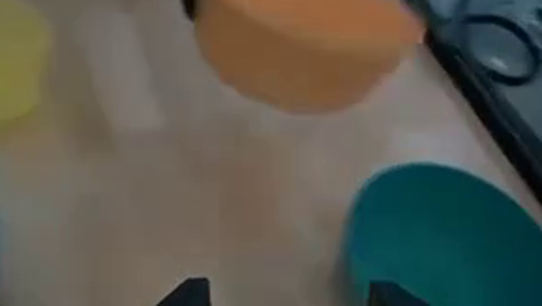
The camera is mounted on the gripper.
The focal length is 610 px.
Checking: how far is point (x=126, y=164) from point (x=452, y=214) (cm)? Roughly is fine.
around 24 cm
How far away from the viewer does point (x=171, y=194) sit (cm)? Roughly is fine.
around 45 cm
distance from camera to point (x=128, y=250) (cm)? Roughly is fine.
around 41 cm
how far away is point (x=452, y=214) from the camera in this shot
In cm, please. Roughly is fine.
around 45 cm
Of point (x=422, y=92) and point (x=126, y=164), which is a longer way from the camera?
point (x=422, y=92)
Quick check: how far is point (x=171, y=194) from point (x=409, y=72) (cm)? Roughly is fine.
around 29 cm
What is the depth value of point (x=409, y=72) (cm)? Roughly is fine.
around 62 cm
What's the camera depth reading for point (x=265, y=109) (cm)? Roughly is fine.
around 53 cm
